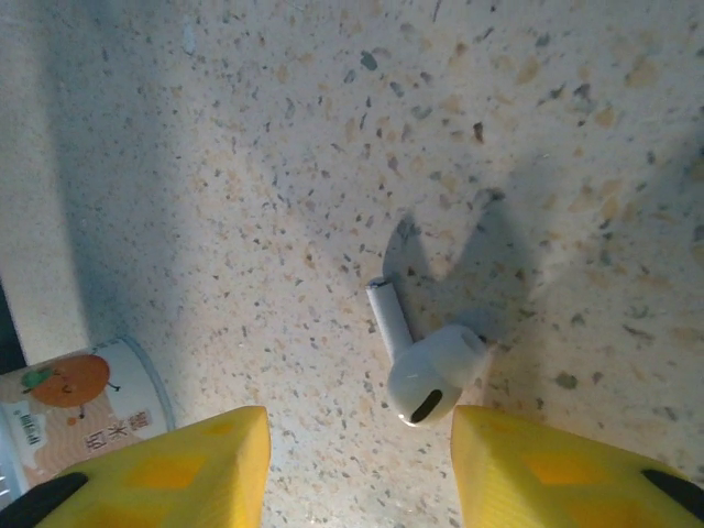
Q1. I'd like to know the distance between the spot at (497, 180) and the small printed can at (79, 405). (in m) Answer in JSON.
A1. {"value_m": 0.201}

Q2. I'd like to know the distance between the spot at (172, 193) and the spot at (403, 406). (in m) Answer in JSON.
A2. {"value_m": 0.119}

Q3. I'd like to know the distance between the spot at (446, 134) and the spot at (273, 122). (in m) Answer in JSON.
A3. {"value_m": 0.052}

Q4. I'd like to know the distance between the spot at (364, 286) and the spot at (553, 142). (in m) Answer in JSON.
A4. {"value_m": 0.053}

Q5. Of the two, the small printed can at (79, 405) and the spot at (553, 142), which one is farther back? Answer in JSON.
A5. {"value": "small printed can at (79, 405)"}

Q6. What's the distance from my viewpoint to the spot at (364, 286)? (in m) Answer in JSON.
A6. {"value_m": 0.106}

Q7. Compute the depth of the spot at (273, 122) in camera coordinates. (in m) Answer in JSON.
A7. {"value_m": 0.115}

